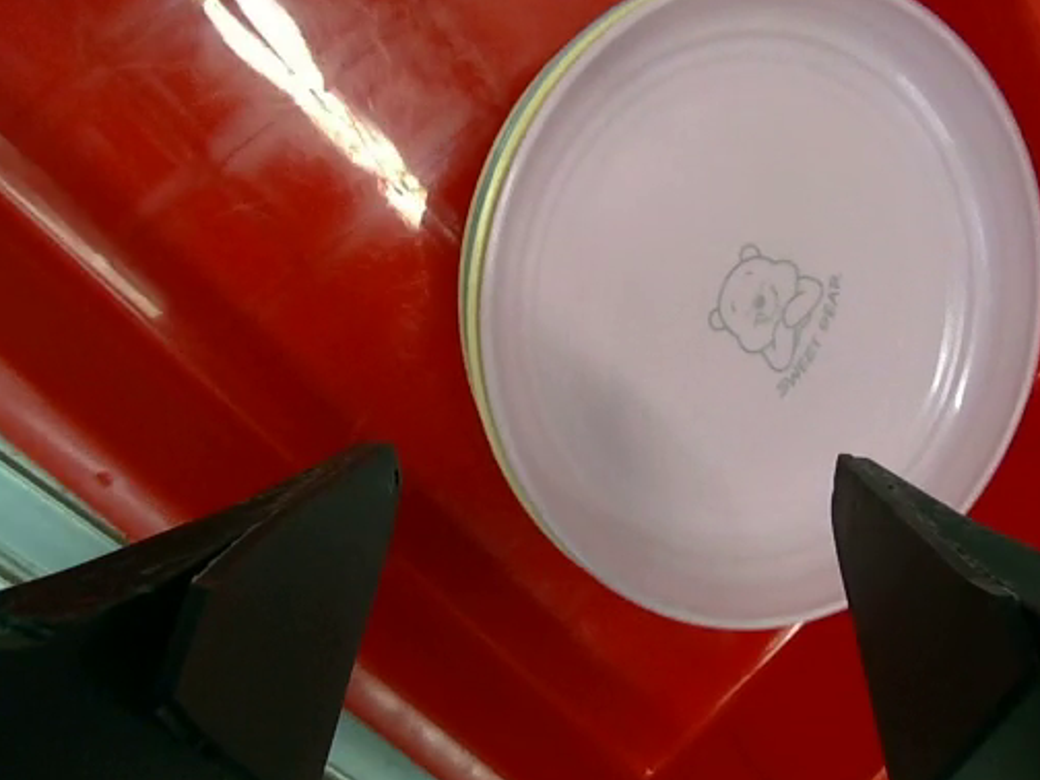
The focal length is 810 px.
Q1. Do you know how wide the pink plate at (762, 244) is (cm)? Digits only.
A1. 18.7

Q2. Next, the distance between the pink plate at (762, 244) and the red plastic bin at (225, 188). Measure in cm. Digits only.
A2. 16.3

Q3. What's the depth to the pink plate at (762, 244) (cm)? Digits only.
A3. 25.1

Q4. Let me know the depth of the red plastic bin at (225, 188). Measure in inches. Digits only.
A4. 9.5

